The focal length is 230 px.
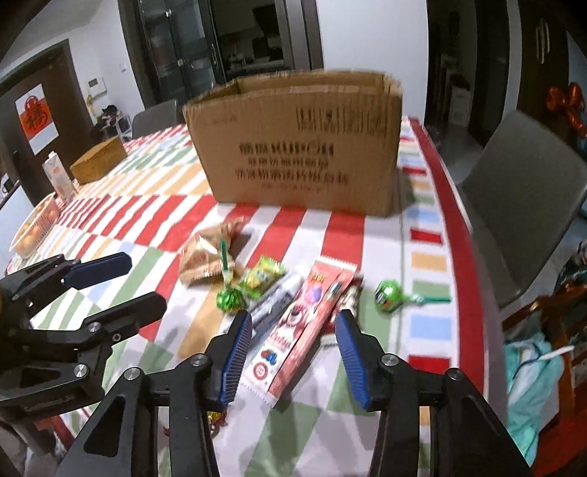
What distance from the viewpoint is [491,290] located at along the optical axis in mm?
173

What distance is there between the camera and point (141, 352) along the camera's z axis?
0.583 ft

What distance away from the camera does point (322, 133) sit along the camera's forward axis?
0.668ft

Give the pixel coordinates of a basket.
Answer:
(98, 160)

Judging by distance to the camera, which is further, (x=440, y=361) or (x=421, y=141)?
(x=421, y=141)

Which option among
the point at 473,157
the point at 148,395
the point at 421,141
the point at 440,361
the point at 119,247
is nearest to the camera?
the point at 148,395

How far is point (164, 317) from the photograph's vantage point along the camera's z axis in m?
0.206

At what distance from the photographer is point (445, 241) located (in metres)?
0.227

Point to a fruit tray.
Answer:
[36,226]

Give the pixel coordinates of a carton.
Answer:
(59, 177)

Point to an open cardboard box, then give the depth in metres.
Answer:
(302, 143), 0.217 metres

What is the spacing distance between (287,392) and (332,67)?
144.0 centimetres

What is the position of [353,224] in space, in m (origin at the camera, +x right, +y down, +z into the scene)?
(0.068, -0.016, 0.262)

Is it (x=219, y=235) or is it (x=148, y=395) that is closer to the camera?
(x=148, y=395)

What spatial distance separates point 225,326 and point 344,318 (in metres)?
0.127

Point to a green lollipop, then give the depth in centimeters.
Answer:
[230, 298], 19.0 centimeters

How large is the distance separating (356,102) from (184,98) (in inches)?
78.18

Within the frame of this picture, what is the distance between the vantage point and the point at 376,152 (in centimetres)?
20.1

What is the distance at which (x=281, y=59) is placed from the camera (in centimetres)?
275.6

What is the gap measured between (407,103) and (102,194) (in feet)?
4.835

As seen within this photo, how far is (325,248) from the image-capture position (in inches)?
9.57

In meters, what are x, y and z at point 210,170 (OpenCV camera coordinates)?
(-0.105, -0.088, 0.277)

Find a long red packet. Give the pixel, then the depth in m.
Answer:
[306, 333], 0.161 m
